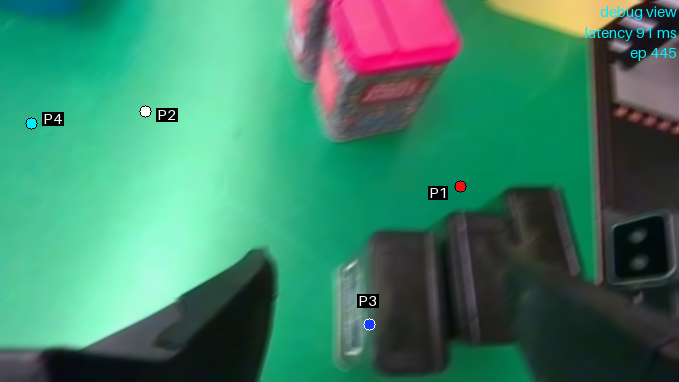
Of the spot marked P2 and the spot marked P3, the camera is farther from the spot marked P2.
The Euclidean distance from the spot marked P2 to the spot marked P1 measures 21 cm.
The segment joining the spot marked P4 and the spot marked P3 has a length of 23 cm.
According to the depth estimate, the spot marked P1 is 28 cm from the camera.
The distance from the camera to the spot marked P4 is 24 cm.
